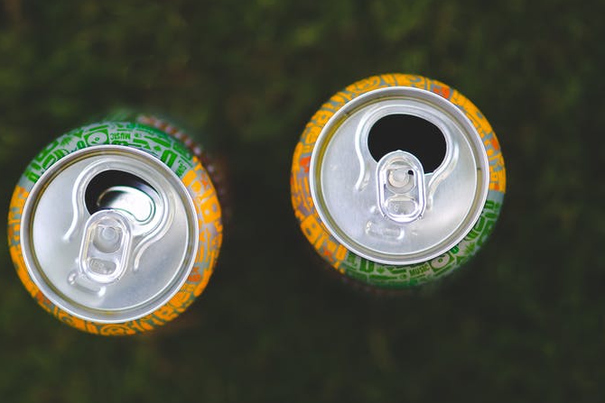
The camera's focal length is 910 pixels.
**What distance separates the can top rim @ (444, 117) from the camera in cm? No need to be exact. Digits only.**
28

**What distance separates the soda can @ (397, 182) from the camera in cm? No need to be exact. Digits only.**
27

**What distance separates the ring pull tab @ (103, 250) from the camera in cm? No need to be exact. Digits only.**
27

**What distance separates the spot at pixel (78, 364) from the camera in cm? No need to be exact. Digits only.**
39

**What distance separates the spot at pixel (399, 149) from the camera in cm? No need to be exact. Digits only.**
28

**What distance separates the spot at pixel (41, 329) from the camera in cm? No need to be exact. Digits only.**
39

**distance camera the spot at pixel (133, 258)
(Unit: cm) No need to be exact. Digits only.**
28

